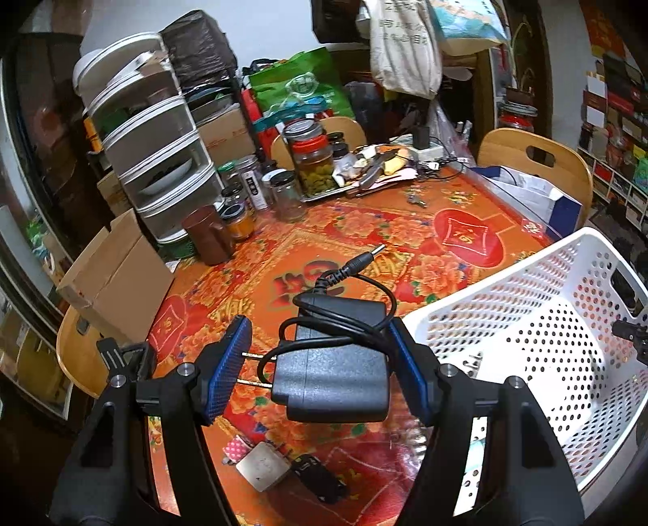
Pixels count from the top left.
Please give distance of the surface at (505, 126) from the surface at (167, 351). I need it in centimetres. approx. 241.1 centimetres
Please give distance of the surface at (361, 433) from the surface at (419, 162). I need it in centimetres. approx. 62.2 centimetres
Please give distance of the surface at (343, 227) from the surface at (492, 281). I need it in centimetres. approx. 35.6 centimetres
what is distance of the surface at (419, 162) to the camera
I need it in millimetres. approx. 594 millimetres
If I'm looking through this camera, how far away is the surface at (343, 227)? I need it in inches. approx. 20.2 inches
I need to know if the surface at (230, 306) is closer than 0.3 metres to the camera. no
